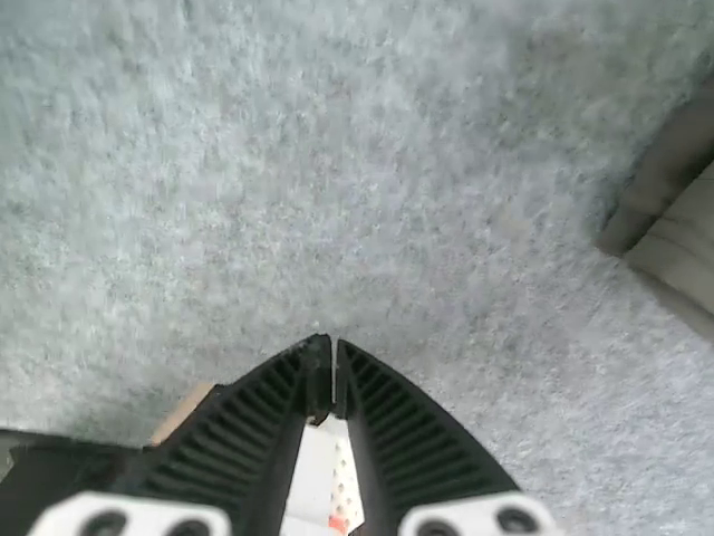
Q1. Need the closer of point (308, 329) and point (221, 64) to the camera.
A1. point (221, 64)

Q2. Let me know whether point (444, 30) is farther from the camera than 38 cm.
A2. no

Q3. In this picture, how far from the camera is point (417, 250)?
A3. 21.0 cm

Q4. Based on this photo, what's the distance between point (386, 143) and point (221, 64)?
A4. 6.5 cm

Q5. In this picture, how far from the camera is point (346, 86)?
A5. 18.2 cm

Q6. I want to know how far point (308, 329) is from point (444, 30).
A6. 13.4 cm

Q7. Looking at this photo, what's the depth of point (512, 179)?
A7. 19.6 cm

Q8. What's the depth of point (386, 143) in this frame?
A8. 19.0 cm

